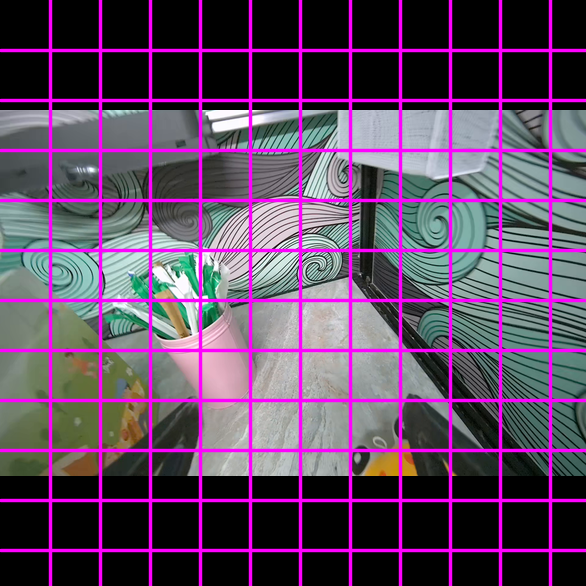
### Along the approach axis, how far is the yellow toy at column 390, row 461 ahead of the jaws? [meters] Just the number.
0.048

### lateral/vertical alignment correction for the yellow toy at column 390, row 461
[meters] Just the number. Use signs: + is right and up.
[0.089, -0.146]

